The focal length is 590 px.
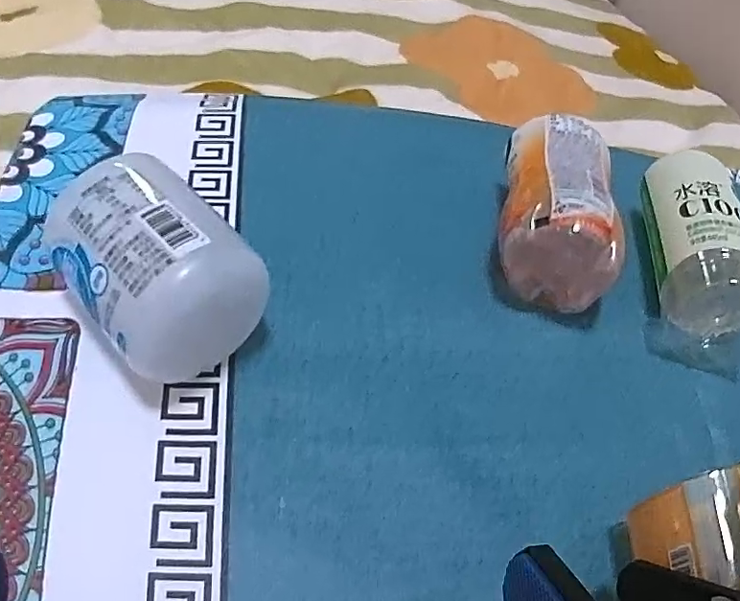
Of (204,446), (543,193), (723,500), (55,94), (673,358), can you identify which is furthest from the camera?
(55,94)

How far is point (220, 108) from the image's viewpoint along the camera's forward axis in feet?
1.056

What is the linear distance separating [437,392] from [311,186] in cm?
12.4

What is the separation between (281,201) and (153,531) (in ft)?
0.547

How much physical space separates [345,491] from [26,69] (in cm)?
70.4

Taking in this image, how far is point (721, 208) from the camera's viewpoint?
260 mm

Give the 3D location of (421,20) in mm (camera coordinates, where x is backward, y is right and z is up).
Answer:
(-816, 91, 418)

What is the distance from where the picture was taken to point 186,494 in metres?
0.190

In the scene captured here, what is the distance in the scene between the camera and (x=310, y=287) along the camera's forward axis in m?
0.255

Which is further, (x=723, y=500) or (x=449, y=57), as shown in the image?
(x=449, y=57)

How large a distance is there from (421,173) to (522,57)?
60.8cm

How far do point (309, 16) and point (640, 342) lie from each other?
0.679m

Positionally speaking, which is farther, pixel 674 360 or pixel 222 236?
pixel 674 360

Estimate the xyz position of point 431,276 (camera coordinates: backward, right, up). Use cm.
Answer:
(-27.2, 2.9, 1.1)

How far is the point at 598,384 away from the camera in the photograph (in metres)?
0.255

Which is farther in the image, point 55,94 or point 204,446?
point 55,94

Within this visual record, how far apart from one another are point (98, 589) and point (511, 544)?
0.486ft

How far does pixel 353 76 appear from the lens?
696 millimetres

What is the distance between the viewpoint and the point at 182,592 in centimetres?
16.9

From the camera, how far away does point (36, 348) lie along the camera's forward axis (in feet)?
0.695

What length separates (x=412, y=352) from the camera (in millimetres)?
245

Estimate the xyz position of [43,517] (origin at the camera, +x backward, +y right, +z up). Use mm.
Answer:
(-172, -112, -74)

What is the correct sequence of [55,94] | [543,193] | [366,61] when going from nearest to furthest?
1. [543,193]
2. [55,94]
3. [366,61]
